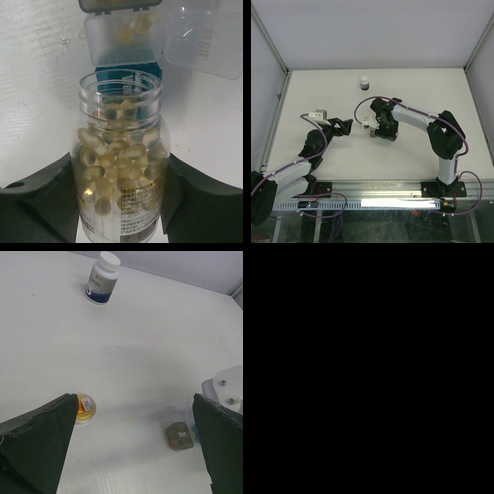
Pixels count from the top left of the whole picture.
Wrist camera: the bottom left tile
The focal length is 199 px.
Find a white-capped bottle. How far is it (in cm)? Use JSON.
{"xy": [103, 278], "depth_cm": 35.9}
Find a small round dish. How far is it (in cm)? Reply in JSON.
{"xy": [84, 407], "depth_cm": 25.6}
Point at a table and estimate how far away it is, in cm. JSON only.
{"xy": [33, 351], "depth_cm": 28.4}
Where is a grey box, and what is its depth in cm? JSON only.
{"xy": [179, 436], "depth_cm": 28.7}
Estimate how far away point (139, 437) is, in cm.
28.2
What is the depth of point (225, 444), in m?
0.094
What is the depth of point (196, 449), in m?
0.313
